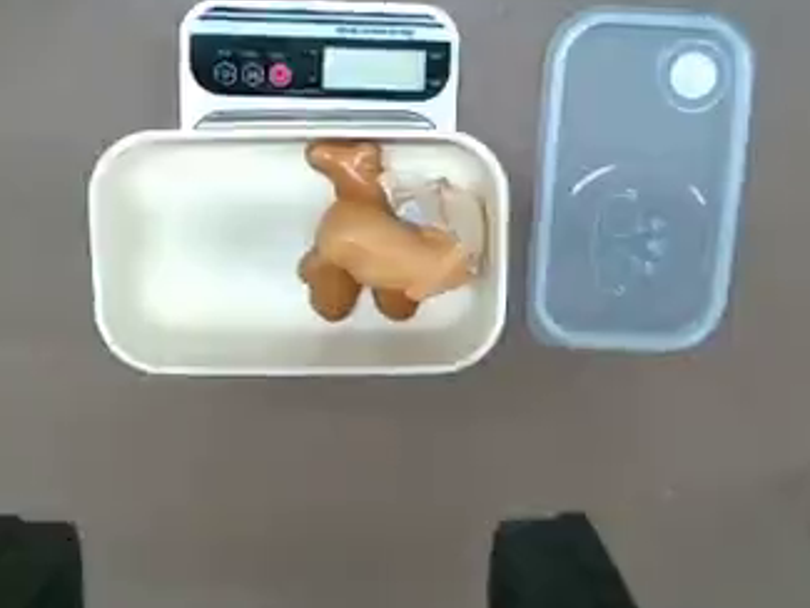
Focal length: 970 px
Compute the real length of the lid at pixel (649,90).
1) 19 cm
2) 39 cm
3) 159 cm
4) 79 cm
1) 19 cm
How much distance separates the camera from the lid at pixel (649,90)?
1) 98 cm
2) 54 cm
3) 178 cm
2) 54 cm
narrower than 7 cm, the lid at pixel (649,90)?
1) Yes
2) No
2) No
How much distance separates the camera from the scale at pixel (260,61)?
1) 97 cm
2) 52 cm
2) 52 cm
